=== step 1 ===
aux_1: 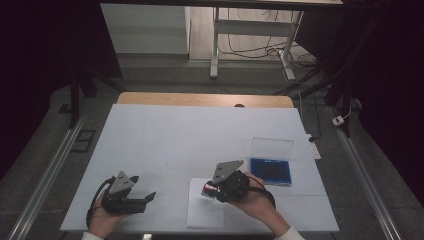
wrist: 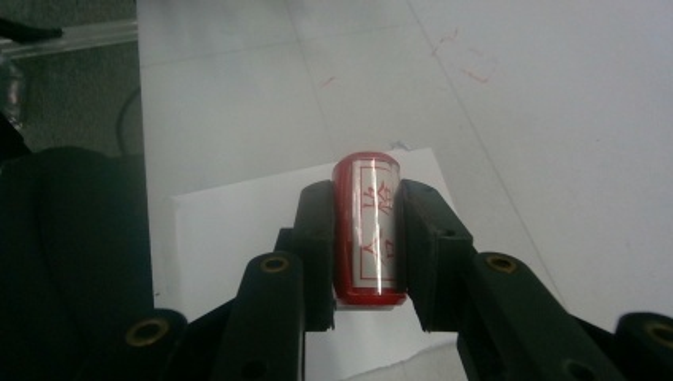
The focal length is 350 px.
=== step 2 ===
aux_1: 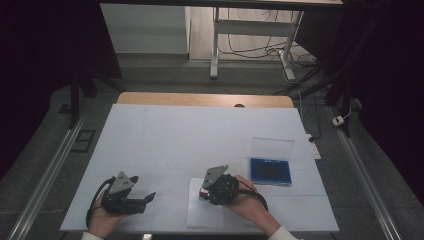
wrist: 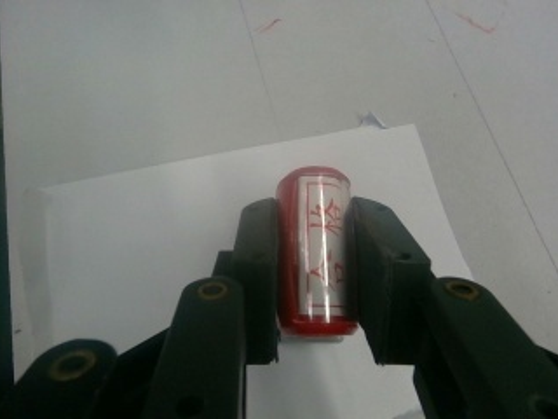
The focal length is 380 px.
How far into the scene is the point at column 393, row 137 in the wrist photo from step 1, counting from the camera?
The point at column 393, row 137 in the wrist photo from step 1 sits about 21.3 centimeters away.

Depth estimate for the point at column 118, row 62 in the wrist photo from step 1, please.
It's roughly 96.7 centimeters from the lens.

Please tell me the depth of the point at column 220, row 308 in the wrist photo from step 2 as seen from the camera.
Approximately 6.5 centimeters.

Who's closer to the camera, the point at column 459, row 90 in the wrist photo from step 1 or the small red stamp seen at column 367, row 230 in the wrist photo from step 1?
The small red stamp seen at column 367, row 230 in the wrist photo from step 1.

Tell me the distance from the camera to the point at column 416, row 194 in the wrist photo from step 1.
About 9.1 centimeters from the camera.

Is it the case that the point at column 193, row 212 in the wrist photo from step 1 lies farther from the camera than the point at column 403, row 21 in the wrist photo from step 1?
No

